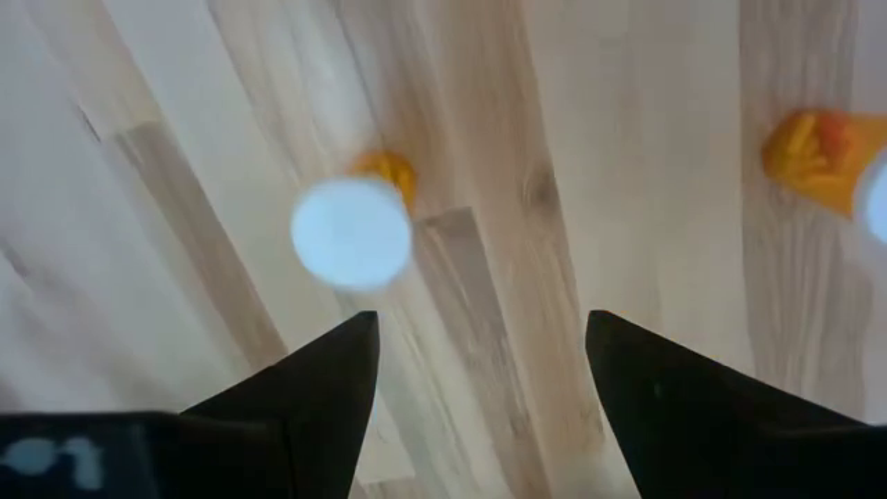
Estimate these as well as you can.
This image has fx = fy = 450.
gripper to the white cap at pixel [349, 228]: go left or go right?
Left, I think.

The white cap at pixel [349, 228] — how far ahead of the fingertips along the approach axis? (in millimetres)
Approx. 62 mm.

